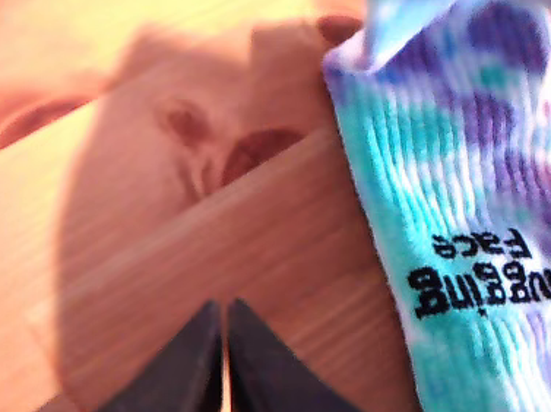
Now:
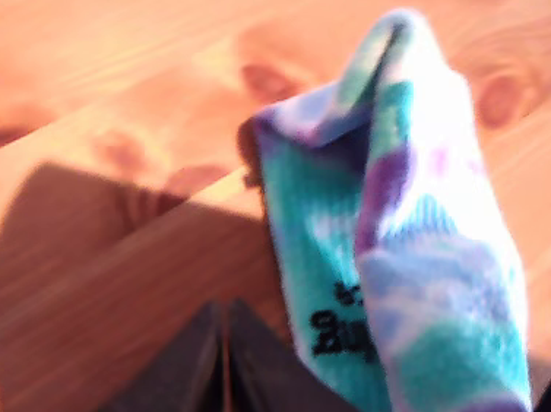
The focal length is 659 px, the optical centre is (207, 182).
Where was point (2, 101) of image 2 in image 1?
[61, 69]
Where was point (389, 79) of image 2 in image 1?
moved
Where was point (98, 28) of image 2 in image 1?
out of view
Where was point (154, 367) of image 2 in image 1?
on the gripper
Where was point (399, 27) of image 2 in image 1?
moved
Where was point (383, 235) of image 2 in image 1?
moved
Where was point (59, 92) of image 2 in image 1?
[119, 57]
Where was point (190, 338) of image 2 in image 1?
on the gripper
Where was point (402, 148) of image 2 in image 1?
moved
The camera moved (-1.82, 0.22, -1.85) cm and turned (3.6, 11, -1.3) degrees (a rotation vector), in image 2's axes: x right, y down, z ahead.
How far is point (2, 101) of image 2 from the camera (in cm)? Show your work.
Same point in image 1: (61, 69)
Lens distortion: small
Without the rotation = (61, 69) rotated by (-3.6, -11, 1.3) degrees = (-75, 101)
Shift in x = -75 − 2 = -77 px
Pixels from centre = -75 − 207 = -282 px
Depth = (focal length × move right − pixels from centre × move ahead) / shift = (659 × (-1.82) − (-282) × (-1.85)) / (-77) = (-1199.38 − 521.7) / (-77) = -1721.08 / (-77) = 22.4 cm
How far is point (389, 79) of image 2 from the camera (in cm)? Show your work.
Same point in image 1: it moved, so can't triangulate
Estimated depth ≈ 20.8 cm
